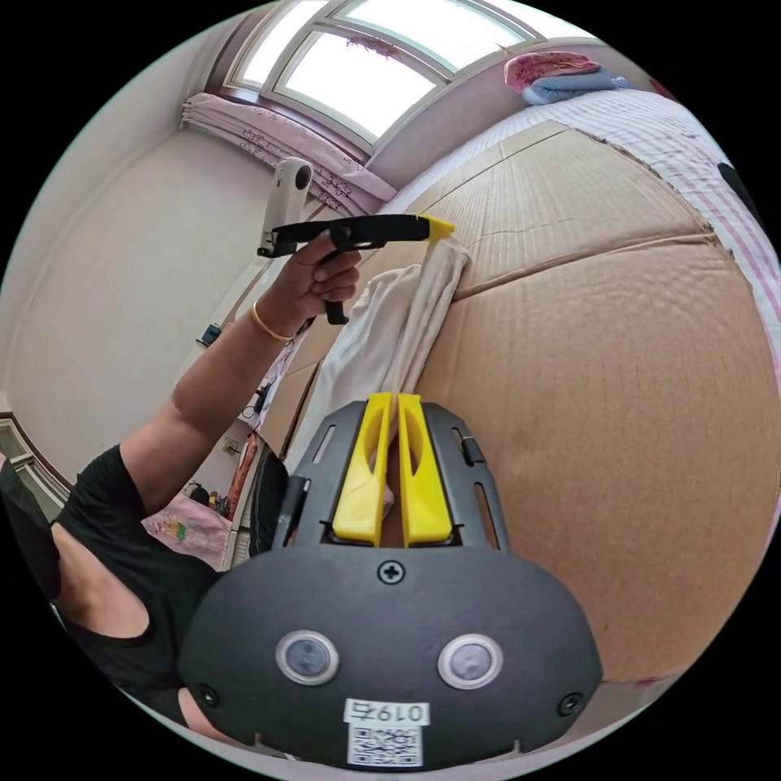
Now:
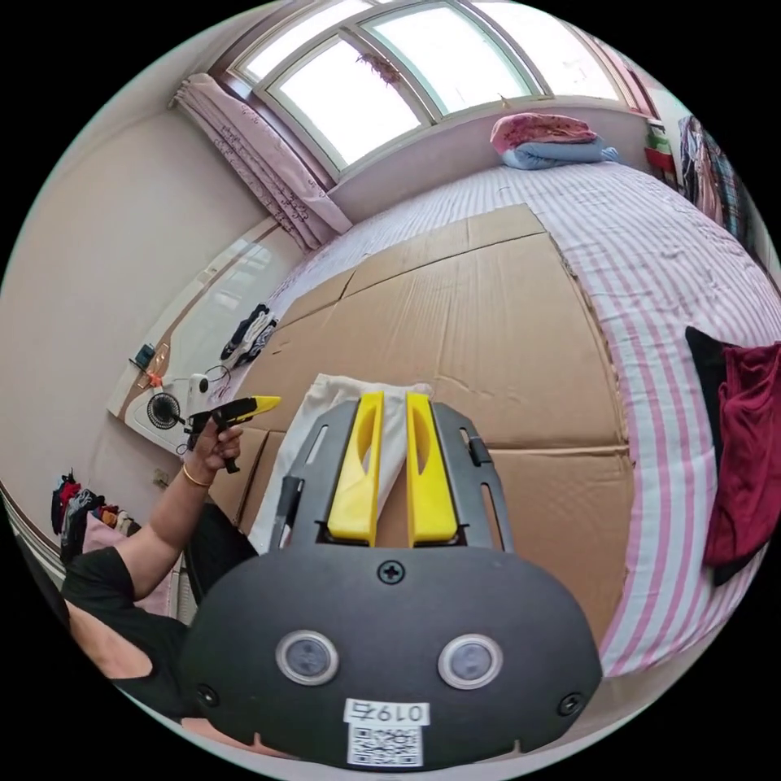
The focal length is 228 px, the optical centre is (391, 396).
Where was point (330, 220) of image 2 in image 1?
[374, 191]
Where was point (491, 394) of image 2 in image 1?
[542, 225]
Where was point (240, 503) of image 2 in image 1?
[287, 436]
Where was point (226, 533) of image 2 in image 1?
[278, 479]
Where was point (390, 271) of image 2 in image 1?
[432, 200]
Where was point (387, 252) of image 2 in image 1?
[428, 191]
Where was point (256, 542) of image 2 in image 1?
[290, 464]
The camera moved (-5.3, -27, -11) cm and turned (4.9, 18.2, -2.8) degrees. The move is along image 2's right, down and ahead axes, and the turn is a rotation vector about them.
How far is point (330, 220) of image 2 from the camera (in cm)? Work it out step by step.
Same point in image 1: (374, 191)
Lens distortion: too large to triangulate
Estimated depth ≈ 296.5 cm
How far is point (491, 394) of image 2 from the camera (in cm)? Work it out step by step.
Same point in image 1: (542, 225)
Lens distortion: too large to triangulate
Estimated depth ≈ 50.8 cm
